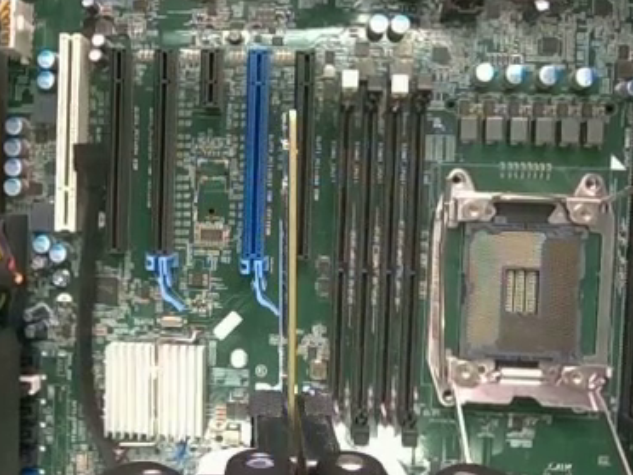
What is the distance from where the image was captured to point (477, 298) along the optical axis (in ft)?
0.98

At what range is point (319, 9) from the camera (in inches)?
11.47

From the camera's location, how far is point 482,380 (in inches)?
11.70

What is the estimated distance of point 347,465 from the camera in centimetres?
11.3

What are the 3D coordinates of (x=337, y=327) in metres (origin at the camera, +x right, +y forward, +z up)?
(0.009, 0.300, -0.039)

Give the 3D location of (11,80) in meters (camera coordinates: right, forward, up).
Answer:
(-0.139, 0.289, 0.071)

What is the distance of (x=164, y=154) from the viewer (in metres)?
0.29

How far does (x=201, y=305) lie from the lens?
0.981 ft

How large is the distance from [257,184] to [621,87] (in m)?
0.16

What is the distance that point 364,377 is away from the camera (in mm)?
299

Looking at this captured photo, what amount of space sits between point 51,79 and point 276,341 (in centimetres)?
15.3

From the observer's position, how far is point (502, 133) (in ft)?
0.96

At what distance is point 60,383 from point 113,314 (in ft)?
0.14

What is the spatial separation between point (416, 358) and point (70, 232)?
0.534 ft

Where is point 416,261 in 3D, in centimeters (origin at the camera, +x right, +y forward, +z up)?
(4.2, 29.7, -1.0)

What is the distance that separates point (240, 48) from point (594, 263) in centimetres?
17.9

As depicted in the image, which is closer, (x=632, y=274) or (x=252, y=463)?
(x=252, y=463)

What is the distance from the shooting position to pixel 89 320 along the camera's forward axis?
293mm

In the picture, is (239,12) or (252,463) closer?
(252,463)

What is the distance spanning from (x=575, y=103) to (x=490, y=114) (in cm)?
3.6

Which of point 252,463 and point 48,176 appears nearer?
point 252,463
